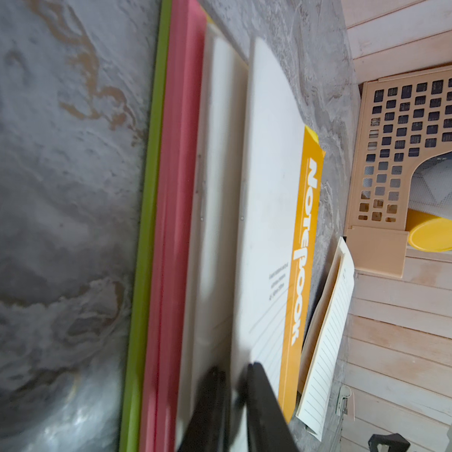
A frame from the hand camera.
[request] How far to the side of the end effector does the pink book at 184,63 lie?
[reply] It comes to 1.7 centimeters to the left.
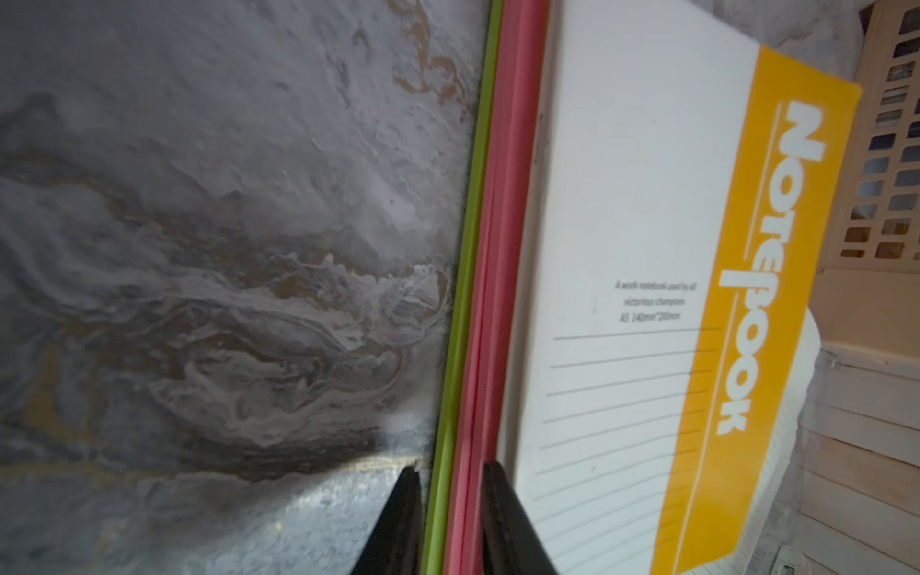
[request] How far to the side of the end effector does the notebook at 691,138 lie?
[reply] It comes to 7.8 centimeters to the right.
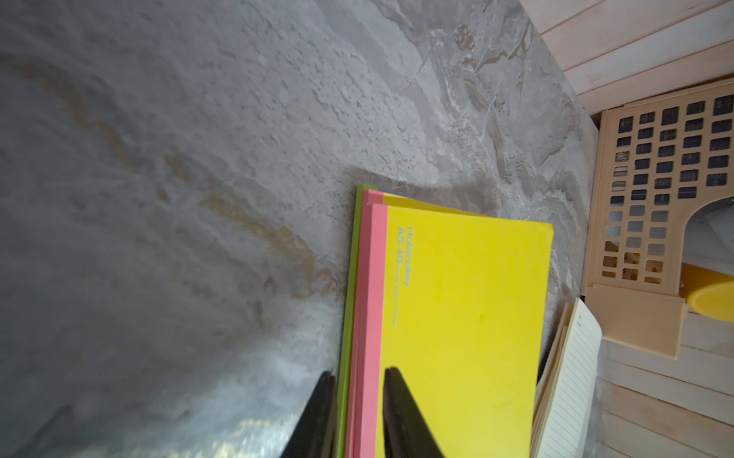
[request] How far to the side of the end effector does the yellow cover at 465,266 lie?
[reply] It comes to 6.0 centimeters to the right.
